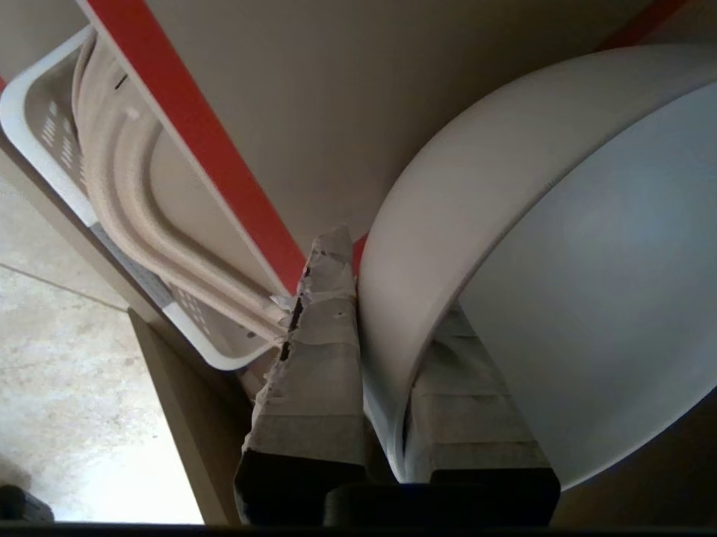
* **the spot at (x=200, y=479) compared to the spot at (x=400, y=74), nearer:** The spot at (x=400, y=74)
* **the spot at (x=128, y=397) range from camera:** 655 millimeters
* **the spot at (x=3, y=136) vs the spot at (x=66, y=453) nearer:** The spot at (x=3, y=136)
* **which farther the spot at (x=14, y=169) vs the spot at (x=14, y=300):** The spot at (x=14, y=300)
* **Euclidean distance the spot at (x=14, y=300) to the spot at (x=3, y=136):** 227 millimeters
